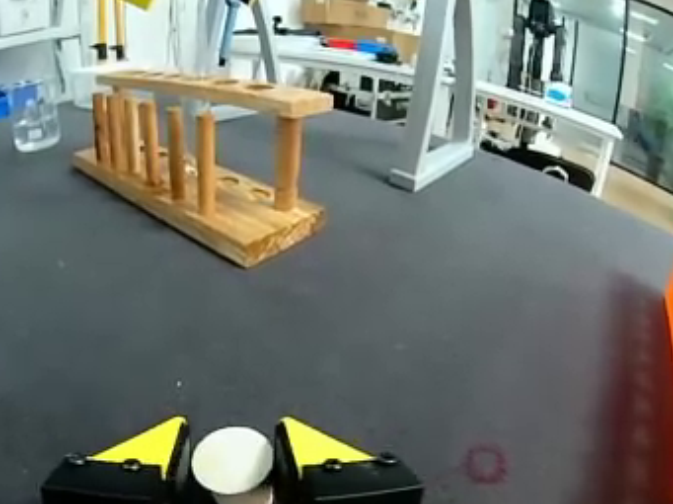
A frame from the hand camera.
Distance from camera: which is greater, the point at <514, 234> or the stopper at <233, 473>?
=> point at <514, 234>
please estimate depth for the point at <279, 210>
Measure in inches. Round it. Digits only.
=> 10
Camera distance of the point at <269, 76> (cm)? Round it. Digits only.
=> 55
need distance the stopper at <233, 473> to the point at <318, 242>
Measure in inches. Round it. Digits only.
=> 7
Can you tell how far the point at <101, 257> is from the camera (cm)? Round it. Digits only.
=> 21
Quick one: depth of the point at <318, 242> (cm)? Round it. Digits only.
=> 25
